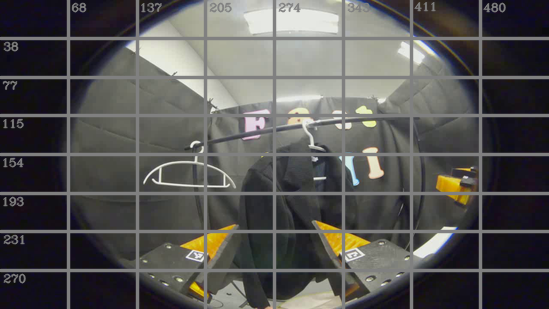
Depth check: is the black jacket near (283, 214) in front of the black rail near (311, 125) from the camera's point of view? yes
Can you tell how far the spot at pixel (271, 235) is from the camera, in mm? 234 millimetres
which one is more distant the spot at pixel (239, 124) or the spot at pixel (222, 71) the spot at pixel (222, 71)
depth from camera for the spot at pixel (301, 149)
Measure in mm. 336 millimetres
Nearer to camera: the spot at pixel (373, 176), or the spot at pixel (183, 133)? the spot at pixel (373, 176)
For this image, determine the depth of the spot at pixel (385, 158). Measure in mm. 841 millimetres
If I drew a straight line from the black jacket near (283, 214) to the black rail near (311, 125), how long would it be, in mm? 311 millimetres
